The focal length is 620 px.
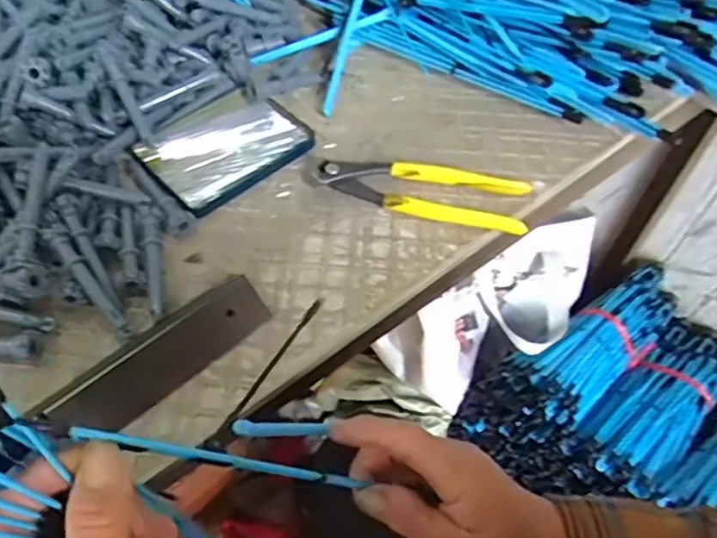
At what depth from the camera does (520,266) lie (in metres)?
0.835

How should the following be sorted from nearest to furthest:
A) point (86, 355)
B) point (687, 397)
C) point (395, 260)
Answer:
point (86, 355), point (395, 260), point (687, 397)

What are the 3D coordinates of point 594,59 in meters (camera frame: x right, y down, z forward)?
(0.194, -0.174, 0.539)

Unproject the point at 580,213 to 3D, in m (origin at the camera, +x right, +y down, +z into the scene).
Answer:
(0.287, -0.071, 0.839)

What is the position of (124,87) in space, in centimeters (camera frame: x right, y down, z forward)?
(-19.5, -15.0, 50.8)

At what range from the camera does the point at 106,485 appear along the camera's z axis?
0.226 meters

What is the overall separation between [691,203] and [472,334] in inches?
12.86

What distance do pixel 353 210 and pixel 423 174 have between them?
6.3cm

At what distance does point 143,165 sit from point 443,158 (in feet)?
0.810

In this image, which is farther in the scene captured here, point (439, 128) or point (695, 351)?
point (695, 351)

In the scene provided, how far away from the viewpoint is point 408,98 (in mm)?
570

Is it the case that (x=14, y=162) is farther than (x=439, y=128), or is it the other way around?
(x=439, y=128)

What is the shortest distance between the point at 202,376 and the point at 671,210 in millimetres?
716

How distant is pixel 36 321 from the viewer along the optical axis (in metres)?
0.406

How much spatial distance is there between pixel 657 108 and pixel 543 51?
0.394 feet

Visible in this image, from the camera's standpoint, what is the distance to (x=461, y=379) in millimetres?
919

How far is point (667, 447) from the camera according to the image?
77.8cm

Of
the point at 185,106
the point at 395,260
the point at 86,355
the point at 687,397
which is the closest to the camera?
the point at 86,355

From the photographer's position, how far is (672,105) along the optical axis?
577mm

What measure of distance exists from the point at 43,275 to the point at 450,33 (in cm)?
40.5

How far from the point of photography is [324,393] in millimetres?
1009

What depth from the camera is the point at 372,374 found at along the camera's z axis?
99.8 cm

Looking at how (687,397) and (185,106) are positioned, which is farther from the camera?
(687,397)
